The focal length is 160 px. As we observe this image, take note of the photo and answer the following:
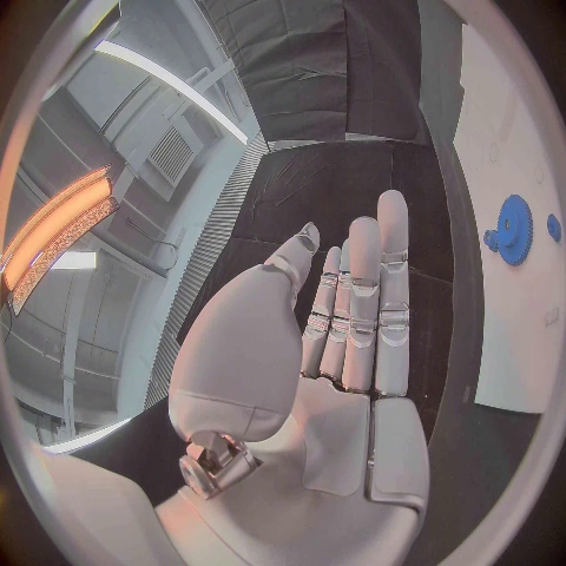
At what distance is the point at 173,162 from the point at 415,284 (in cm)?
236.7

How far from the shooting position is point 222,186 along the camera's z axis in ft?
4.72

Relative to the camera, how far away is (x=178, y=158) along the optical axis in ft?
4.72

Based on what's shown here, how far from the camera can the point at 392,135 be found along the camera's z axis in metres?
0.72

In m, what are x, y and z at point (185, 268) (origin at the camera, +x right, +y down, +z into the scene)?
(-0.930, -0.112, 1.319)

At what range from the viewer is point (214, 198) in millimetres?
1433

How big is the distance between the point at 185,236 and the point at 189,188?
2.013ft

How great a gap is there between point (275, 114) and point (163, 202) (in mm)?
1575

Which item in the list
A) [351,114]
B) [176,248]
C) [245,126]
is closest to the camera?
[351,114]

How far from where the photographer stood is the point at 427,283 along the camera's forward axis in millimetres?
561

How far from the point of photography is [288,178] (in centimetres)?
102.0

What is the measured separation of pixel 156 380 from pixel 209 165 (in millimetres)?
1974

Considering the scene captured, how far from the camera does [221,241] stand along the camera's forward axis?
3.981ft

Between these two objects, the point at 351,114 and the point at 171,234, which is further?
the point at 171,234

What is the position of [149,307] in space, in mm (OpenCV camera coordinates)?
(-1445, 203, 1325)

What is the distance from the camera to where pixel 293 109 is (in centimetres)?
83.7

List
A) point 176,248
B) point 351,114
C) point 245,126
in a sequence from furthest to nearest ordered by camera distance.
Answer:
point 245,126 > point 176,248 > point 351,114

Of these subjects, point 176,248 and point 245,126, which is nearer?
point 176,248

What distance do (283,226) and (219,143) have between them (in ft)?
5.60

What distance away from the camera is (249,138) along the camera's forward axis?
62.27 inches

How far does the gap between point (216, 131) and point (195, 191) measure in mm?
955

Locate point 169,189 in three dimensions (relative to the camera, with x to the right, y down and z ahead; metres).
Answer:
(-1.374, -0.888, 1.472)

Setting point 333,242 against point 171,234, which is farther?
point 171,234
